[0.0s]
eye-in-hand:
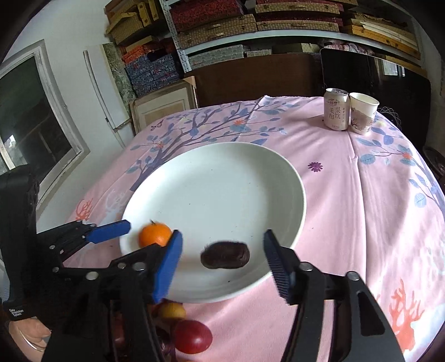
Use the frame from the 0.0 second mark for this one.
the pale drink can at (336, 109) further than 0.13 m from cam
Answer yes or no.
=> yes
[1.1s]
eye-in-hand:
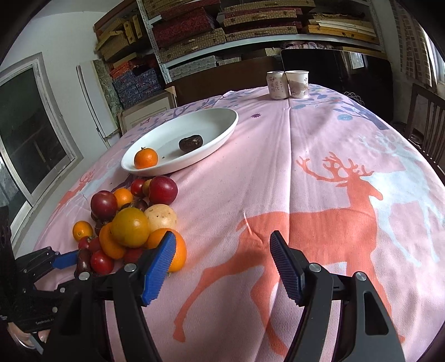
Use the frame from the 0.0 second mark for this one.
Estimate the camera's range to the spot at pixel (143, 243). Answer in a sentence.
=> Relative to the camera, the spot at pixel (143, 243) sits at a depth of 0.178 m.
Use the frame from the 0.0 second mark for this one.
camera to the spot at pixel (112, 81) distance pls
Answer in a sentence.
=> The z-distance from the camera to the spot at pixel (112, 81) is 1.026 m.
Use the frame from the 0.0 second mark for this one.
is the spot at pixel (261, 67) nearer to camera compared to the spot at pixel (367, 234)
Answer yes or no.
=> no
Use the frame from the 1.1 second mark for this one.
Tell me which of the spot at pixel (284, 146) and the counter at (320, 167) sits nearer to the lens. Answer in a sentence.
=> Of the spot at pixel (284, 146) and the counter at (320, 167), nearest the camera position is the counter at (320, 167).
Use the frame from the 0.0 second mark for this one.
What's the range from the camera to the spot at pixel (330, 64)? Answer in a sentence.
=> In camera coordinates, the spot at pixel (330, 64) has a depth of 0.636 m.
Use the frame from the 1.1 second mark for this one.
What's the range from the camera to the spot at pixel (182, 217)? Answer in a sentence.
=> Measured from the camera, the spot at pixel (182, 217) is 0.193 m away.
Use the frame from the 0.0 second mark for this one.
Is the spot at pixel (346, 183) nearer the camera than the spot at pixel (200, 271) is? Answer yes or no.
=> no
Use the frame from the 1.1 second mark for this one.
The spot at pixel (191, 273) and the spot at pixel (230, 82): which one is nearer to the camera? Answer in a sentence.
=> Looking at the spot at pixel (191, 273) and the spot at pixel (230, 82), the camera sits closer to the spot at pixel (191, 273).
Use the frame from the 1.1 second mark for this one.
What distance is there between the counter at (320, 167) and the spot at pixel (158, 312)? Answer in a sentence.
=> In the real scene, the counter at (320, 167) and the spot at pixel (158, 312) are separated by 0.229 m, point to point.
